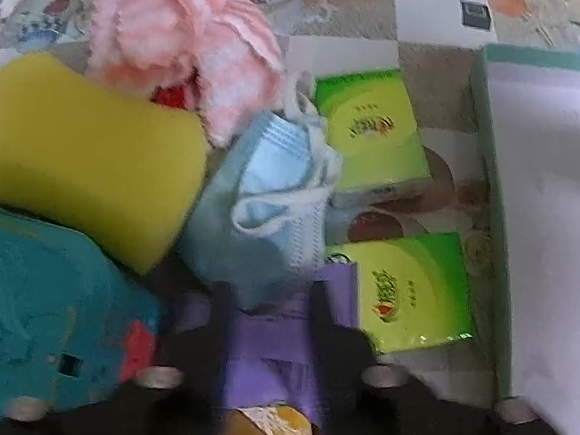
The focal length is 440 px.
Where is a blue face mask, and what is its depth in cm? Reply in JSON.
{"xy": [259, 206], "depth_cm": 16.9}
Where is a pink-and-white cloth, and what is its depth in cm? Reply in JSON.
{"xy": [182, 26], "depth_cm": 17.5}
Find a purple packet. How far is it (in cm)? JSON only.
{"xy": [267, 348], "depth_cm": 13.1}
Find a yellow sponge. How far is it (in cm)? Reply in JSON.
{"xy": [74, 156], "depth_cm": 14.2}
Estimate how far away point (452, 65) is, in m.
0.23
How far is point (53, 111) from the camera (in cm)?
14.9
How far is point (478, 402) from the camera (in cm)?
16.0
